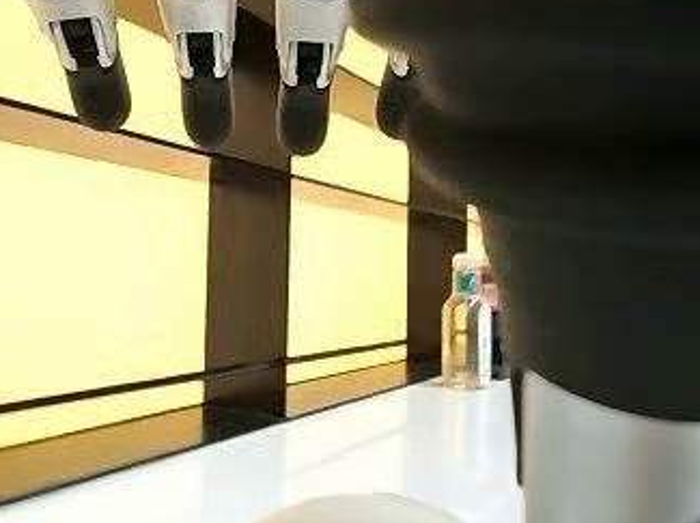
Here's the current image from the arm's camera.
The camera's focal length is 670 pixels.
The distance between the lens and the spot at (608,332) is 6.7cm.
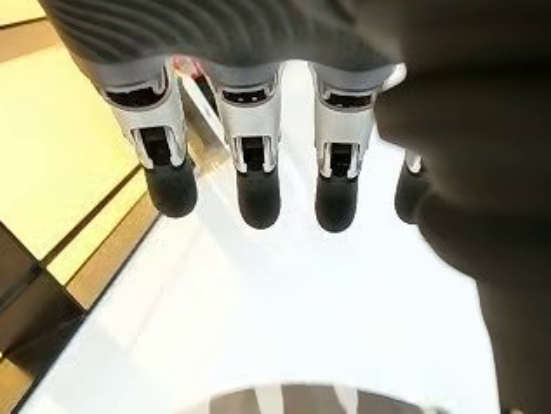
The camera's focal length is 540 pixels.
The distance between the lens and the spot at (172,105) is 15.2cm.
